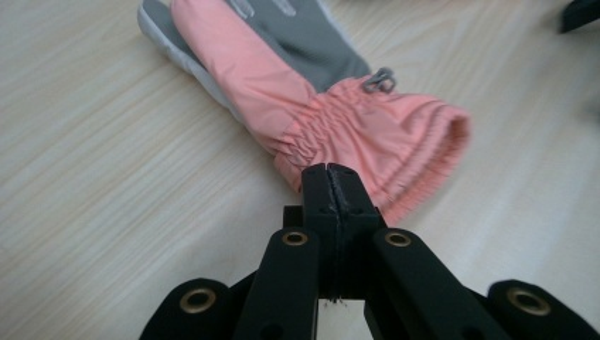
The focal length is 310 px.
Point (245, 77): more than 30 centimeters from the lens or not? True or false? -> False
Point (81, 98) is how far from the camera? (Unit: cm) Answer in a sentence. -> Relative to the camera, point (81, 98) sits at a depth of 20.1 centimeters.
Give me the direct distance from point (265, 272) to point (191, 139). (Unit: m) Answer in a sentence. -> Measured in 3D, the distance from point (265, 272) to point (191, 139) is 0.147 meters.
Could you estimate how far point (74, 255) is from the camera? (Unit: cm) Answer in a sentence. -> Measured from the camera, point (74, 255) is 16.2 centimeters away.
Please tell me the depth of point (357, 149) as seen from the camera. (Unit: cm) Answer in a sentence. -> The camera sees point (357, 149) at a depth of 13.1 centimeters.
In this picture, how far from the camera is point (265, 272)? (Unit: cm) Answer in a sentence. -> The range from the camera to point (265, 272) is 6.2 centimeters.
